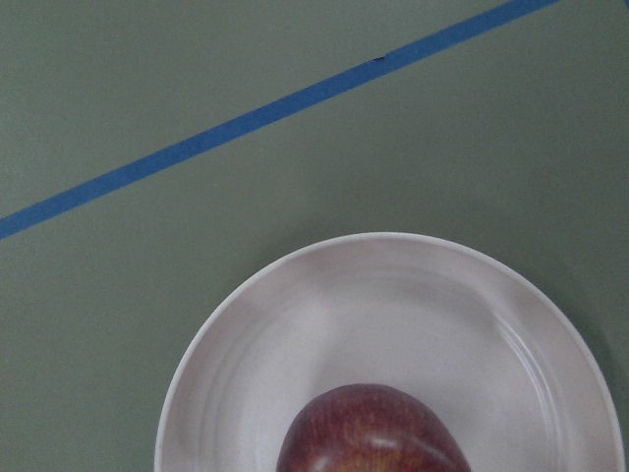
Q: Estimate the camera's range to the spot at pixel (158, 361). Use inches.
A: Approximately 9.0in
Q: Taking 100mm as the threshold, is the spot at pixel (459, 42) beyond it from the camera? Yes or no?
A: Yes
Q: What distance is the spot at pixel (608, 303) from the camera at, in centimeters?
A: Approximately 22.2cm
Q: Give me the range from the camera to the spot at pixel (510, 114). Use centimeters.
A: Approximately 23.2cm
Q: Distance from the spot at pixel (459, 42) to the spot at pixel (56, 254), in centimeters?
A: Approximately 23.5cm
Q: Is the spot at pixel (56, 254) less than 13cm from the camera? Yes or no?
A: No
